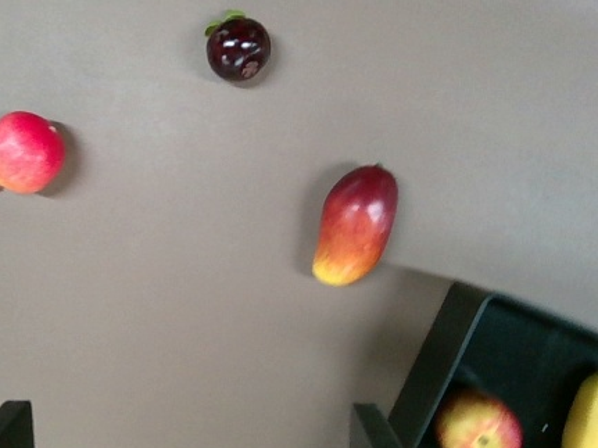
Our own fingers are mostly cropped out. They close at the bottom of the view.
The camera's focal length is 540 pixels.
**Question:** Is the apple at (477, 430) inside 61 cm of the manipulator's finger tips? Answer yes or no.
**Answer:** yes

